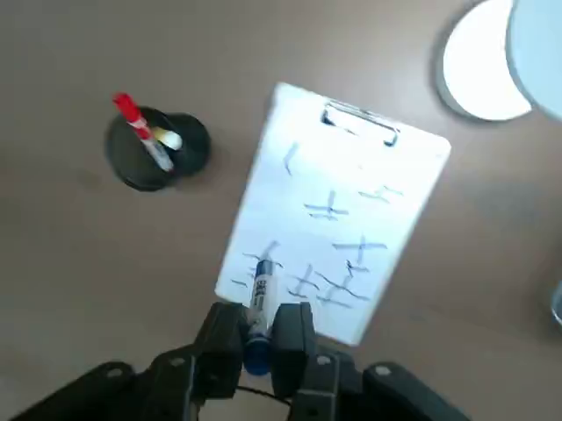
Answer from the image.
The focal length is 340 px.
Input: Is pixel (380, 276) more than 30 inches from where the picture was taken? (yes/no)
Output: No.
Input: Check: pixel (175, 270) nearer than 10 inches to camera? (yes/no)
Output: No.
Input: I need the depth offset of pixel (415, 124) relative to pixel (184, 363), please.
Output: ~12.3 inches.
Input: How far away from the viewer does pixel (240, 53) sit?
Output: ~16.4 inches.
